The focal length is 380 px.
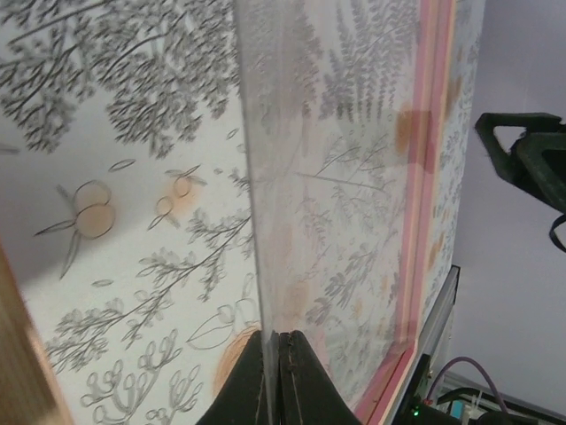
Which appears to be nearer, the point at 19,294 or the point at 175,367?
the point at 19,294

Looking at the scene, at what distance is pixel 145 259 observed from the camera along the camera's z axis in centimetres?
11.4

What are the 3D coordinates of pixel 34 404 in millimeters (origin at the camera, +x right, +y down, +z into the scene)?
(-62, 47, 92)

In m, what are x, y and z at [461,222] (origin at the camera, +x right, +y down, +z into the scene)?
(0.311, 0.017, 0.676)

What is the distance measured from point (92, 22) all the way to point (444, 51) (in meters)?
0.31

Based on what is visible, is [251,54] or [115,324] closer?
[115,324]

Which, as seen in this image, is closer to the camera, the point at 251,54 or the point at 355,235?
the point at 251,54

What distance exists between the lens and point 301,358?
73mm

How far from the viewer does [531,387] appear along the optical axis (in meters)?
0.74

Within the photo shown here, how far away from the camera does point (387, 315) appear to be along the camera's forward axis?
0.36 m

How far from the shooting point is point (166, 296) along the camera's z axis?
0.12 metres

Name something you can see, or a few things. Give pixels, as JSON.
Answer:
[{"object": "clear pane", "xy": [327, 177]}]

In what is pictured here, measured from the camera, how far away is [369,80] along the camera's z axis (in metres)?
0.23

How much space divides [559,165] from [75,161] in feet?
1.11

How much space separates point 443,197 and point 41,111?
46.8 centimetres

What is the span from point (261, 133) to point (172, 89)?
0.150 ft

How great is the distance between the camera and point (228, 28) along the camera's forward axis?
12.4 centimetres

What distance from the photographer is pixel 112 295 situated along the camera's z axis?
10.6 cm
